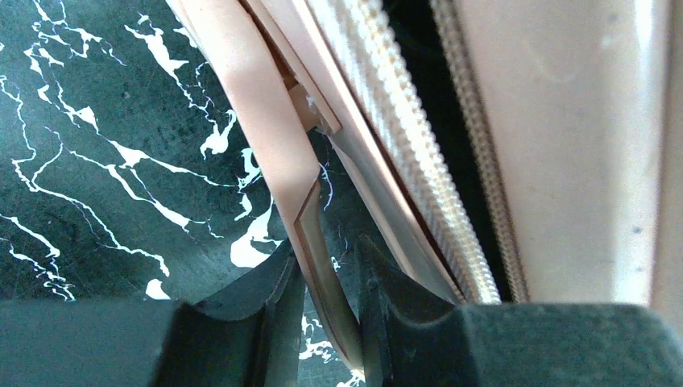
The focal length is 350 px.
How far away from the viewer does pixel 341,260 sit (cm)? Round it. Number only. 20
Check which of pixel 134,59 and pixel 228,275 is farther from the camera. pixel 228,275
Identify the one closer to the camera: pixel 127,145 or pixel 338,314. pixel 338,314
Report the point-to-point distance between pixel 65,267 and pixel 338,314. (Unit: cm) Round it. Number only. 12
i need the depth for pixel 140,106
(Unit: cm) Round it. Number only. 13
